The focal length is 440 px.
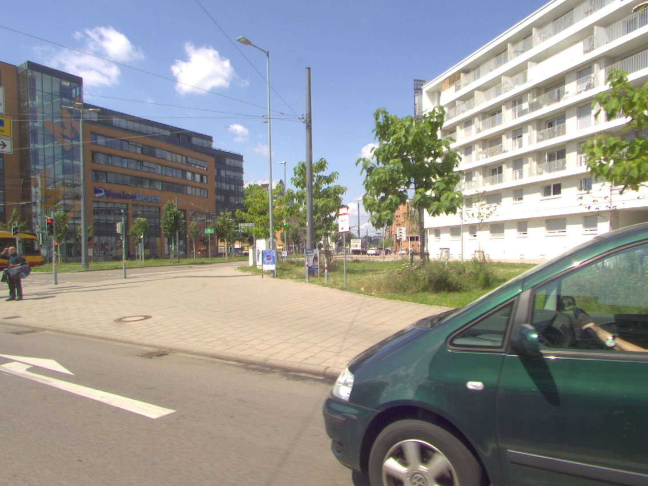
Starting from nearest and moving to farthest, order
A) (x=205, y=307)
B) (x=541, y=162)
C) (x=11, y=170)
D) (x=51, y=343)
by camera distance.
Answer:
(x=51, y=343) → (x=205, y=307) → (x=541, y=162) → (x=11, y=170)

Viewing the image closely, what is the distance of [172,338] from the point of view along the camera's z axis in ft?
25.6

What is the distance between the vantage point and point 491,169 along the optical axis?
45746mm

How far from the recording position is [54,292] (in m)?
16.5

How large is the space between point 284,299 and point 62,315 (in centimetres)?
546

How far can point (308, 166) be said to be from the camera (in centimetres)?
1945

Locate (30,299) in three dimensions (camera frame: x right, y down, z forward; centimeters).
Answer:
(-944, 175, 1436)

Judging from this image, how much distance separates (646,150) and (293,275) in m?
15.6

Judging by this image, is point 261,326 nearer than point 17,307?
Yes

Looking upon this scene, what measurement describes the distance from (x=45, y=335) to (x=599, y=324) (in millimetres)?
9396

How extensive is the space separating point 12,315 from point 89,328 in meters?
3.66

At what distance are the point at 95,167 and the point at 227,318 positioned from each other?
8123 centimetres

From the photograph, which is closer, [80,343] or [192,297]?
[80,343]

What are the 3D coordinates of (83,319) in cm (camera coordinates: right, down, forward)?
(-546, 167, 1009)

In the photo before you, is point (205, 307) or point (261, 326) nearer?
point (261, 326)

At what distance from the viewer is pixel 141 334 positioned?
825 centimetres

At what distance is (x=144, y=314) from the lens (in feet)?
34.7

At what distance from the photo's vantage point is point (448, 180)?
13408mm

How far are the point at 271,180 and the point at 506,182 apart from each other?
29.8 metres

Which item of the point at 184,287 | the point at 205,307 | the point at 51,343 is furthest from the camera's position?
the point at 184,287

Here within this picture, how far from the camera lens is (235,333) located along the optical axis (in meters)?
7.97

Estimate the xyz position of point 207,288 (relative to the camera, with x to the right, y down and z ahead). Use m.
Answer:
(-4.20, 1.58, 15.94)

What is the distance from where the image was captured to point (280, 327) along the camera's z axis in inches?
328
